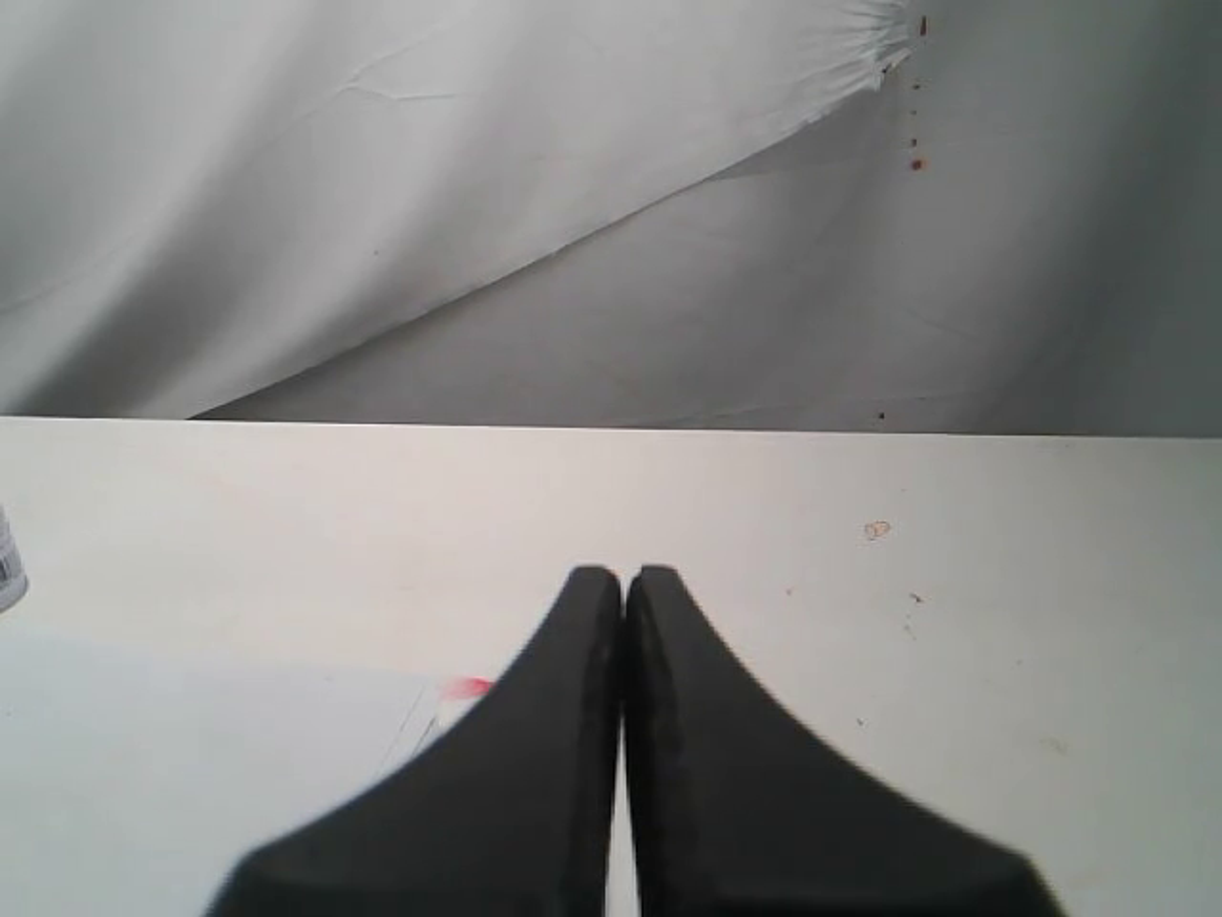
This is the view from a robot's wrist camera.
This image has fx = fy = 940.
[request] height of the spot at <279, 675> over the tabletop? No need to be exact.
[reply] about 0 centimeters
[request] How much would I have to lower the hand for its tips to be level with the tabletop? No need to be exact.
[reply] about 21 centimeters
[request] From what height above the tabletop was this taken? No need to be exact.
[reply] about 29 centimeters
